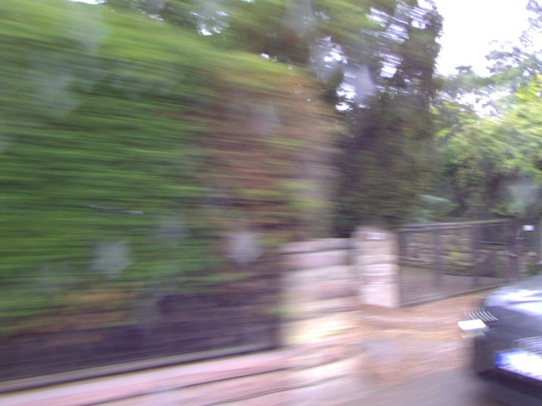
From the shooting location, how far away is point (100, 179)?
8.80 feet

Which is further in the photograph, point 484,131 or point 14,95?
point 484,131

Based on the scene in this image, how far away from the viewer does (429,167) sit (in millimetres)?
8153

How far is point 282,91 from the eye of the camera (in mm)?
3603

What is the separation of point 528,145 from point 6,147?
36.1 feet

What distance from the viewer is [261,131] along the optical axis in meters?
3.50

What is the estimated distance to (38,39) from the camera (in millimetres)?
2503

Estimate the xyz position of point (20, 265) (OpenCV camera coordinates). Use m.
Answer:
(-1.35, 0.33, 2.50)

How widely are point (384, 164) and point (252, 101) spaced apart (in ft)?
15.3

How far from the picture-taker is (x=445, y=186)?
44.0 feet

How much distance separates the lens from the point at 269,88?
3.43 meters

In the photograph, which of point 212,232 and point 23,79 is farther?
point 212,232

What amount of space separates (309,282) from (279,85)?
60.1 inches

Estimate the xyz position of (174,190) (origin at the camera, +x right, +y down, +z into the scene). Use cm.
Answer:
(-61, -8, 295)

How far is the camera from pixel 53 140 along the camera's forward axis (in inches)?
101

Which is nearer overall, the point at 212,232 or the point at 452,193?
the point at 212,232

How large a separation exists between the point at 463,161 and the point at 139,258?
35.6ft

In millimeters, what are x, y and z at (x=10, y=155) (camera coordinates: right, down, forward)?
(-1376, -239, 2486)

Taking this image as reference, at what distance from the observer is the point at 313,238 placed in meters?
3.75

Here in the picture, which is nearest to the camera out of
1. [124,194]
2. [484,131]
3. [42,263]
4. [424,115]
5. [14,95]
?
[14,95]

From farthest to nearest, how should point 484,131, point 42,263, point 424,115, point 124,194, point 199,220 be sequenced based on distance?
point 484,131 → point 424,115 → point 199,220 → point 124,194 → point 42,263

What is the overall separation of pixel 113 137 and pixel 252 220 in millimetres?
1203

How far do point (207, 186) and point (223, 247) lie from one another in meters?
0.43
